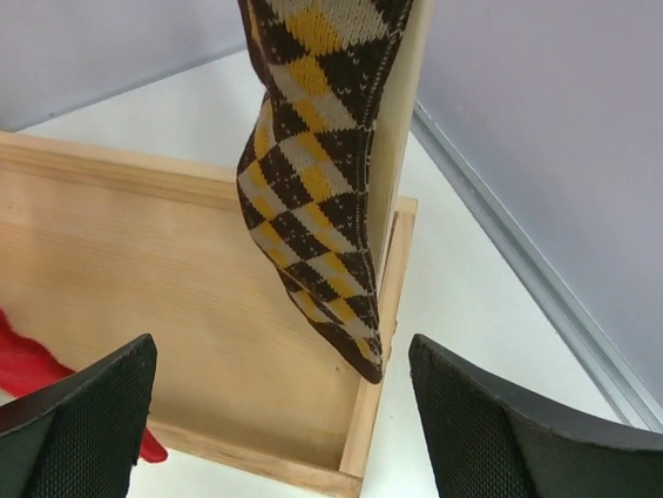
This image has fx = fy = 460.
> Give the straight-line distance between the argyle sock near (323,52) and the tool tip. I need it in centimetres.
8.6cm
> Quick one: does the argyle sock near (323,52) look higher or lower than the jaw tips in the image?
higher
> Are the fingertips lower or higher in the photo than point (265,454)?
higher
